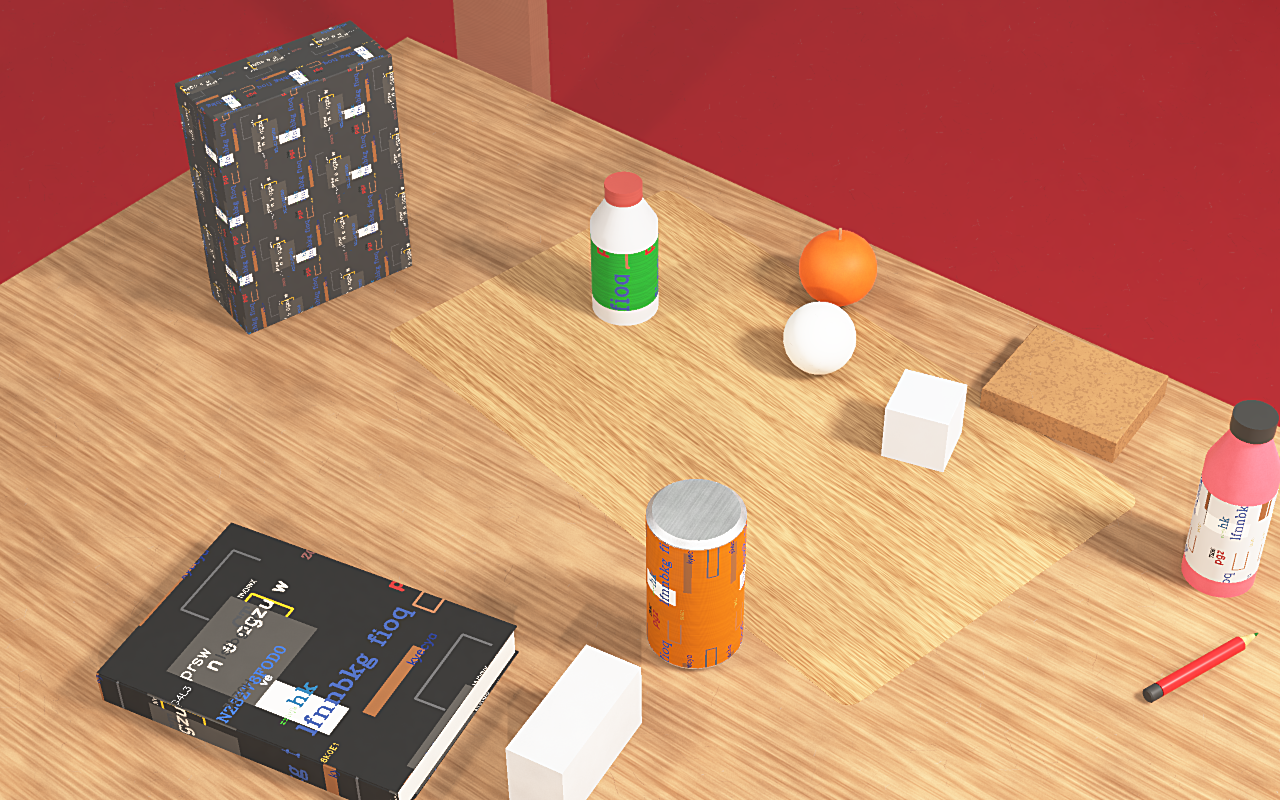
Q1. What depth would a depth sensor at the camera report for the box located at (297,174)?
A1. 1.67 m

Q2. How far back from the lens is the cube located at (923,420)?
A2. 1.57 m

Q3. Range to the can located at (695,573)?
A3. 1.39 m

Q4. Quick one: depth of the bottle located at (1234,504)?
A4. 1.44 m

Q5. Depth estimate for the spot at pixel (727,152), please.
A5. 3.55 m

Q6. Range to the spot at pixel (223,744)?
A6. 1.40 m

